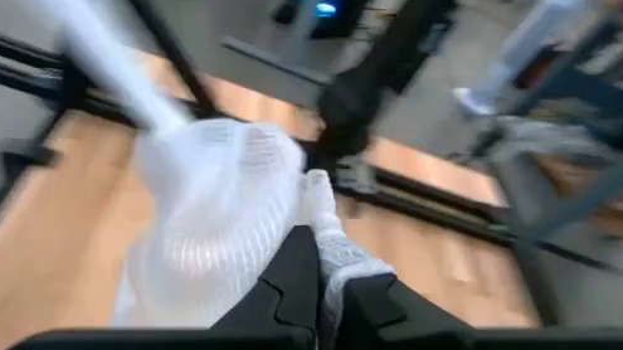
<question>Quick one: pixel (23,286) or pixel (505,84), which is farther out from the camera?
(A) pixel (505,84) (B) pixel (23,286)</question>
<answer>(A) pixel (505,84)</answer>
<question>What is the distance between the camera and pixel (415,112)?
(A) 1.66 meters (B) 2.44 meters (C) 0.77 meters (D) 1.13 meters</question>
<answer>(B) 2.44 meters</answer>
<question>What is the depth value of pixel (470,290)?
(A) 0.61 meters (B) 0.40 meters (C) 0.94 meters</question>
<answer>(A) 0.61 meters</answer>
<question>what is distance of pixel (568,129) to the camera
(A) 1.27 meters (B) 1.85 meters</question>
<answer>(B) 1.85 meters</answer>
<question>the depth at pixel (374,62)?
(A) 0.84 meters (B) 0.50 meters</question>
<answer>(B) 0.50 meters</answer>
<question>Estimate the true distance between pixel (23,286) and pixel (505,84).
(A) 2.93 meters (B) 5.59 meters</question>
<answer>(A) 2.93 meters</answer>
